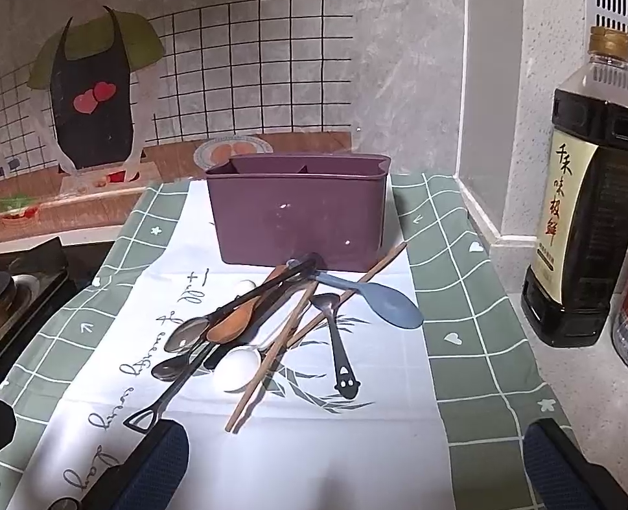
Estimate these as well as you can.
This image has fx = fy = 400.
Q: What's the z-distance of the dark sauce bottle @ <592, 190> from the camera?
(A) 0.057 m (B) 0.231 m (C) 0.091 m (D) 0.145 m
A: (B)
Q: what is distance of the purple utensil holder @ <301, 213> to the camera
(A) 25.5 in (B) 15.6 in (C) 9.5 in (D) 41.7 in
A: (B)
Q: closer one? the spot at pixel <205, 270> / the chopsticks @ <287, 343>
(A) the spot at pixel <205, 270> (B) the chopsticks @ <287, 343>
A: (B)
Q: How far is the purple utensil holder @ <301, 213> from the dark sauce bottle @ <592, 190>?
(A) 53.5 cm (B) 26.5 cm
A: (B)
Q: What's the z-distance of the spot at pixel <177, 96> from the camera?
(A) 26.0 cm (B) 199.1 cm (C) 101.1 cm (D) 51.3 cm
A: (D)
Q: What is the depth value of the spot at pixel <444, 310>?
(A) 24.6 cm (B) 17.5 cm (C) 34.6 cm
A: (C)
